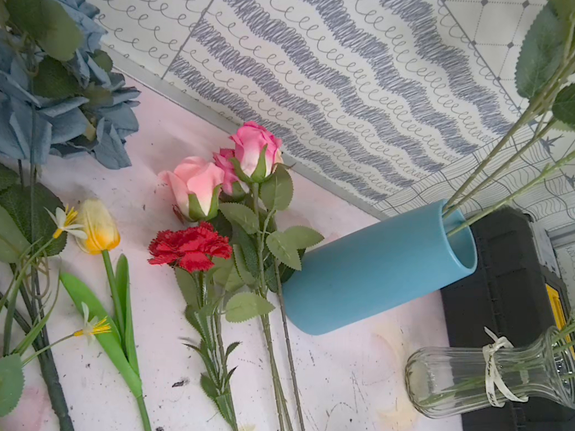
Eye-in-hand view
In order to be centred horizontally, the blue vase would have to be shifted to the left.
Moving the red carnation over to the blue vase requires a horizontal shift in the frame to the right.
